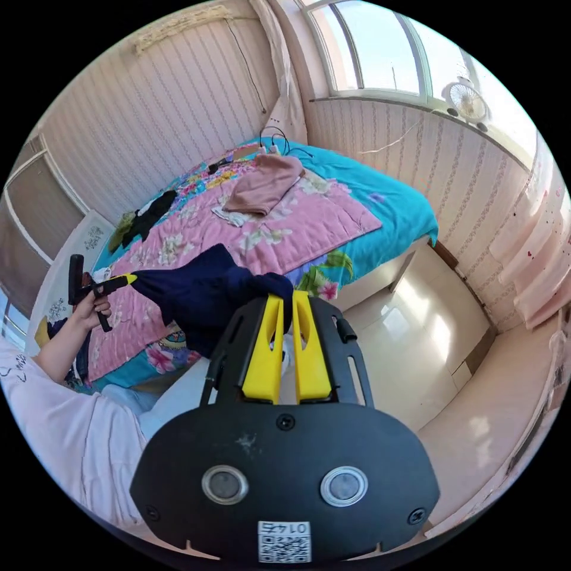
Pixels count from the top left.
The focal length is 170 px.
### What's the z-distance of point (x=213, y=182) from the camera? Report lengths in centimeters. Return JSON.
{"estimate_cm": 84.5}

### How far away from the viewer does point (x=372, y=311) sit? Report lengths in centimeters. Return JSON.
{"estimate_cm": 80.9}

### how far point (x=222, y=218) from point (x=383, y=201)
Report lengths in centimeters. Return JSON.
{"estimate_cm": 55.7}

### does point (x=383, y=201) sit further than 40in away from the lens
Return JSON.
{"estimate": false}

